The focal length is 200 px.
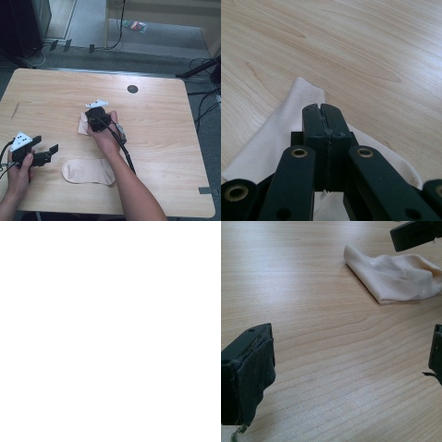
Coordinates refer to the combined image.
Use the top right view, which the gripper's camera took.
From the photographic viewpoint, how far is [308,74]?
0.174 metres

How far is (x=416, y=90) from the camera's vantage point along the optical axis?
0.587 feet

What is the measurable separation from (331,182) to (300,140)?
0.84 inches

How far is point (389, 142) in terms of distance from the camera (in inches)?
6.01

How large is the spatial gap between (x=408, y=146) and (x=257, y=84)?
0.127 metres

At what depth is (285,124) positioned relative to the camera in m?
0.138

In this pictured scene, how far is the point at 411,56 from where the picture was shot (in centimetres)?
19.8

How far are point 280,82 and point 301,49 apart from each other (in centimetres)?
4.3

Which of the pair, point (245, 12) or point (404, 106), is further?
point (245, 12)

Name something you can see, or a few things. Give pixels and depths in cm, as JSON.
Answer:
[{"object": "sock", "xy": [270, 142], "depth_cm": 13.0}]

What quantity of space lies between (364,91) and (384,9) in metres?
0.115

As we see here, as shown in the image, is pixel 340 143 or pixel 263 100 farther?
pixel 263 100

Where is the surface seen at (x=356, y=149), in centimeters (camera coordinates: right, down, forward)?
(0.9, 1.4, 7.5)

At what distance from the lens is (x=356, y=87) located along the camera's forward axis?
17.3 cm

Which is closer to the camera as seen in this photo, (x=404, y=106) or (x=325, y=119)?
(x=325, y=119)

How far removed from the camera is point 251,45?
182 mm

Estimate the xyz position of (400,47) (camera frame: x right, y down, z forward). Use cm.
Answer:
(6.6, -6.1, 20.2)

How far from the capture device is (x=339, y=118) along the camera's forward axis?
0.301ft
